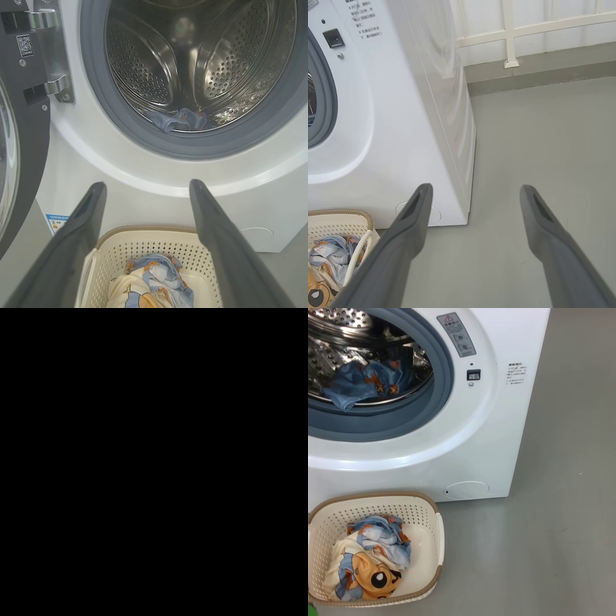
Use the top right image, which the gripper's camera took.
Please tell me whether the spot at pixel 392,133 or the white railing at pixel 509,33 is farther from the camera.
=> the white railing at pixel 509,33
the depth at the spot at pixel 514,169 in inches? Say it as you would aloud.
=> twenty-six inches
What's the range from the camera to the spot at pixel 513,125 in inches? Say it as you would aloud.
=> thirty-two inches
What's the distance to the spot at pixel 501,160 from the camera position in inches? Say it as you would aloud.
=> twenty-seven inches
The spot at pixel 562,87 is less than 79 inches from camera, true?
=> yes
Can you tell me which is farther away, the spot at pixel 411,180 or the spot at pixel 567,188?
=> the spot at pixel 567,188
